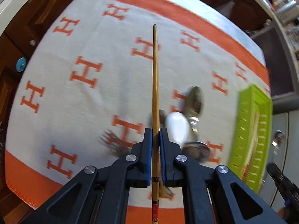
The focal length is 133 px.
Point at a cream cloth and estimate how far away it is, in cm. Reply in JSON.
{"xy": [89, 104], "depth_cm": 18.4}
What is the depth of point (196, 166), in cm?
6.8
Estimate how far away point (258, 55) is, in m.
0.387
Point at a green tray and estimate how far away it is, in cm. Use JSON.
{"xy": [255, 125], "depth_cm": 28.1}
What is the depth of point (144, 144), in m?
0.091
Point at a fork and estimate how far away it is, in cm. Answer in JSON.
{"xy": [114, 142], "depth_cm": 18.4}
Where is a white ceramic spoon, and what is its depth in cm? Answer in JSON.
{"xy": [179, 128], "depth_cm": 20.4}
